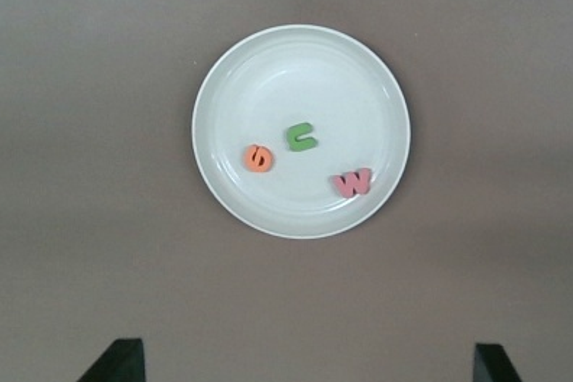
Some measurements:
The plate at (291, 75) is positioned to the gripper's left.
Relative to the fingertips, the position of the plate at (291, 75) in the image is higher.
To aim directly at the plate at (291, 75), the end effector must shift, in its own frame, up.
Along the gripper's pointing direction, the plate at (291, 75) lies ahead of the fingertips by 36.8 centimetres.
